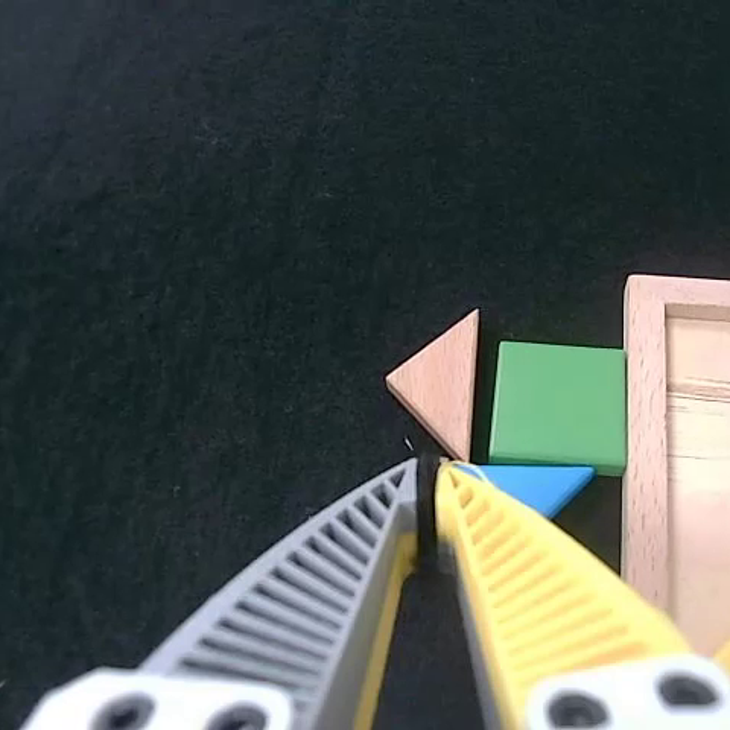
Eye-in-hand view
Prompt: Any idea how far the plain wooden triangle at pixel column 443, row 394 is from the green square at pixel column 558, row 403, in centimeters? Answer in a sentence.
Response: Between the plain wooden triangle at pixel column 443, row 394 and the green square at pixel column 558, row 403, the distance is 3.2 cm.

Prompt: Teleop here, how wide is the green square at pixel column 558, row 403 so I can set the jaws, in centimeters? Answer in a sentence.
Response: The estimated width of the green square at pixel column 558, row 403 is 3.5 cm.

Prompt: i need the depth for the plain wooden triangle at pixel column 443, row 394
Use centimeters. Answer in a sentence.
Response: Seen from the camera, the plain wooden triangle at pixel column 443, row 394 lies at a depth of 19.0 cm.

